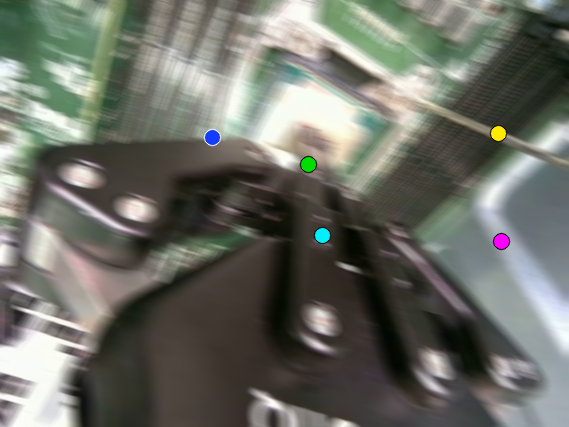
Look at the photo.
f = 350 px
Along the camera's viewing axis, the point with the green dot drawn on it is 13.6 cm out.
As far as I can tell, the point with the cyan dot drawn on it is 9.3 cm from the camera.
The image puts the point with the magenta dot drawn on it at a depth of 15.7 cm.
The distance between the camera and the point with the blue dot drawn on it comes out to 16.1 cm.
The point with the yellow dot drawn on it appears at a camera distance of 10.6 cm.
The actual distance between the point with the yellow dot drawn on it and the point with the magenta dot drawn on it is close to 7.1 cm.
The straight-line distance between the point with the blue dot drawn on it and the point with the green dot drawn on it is 5.1 cm.
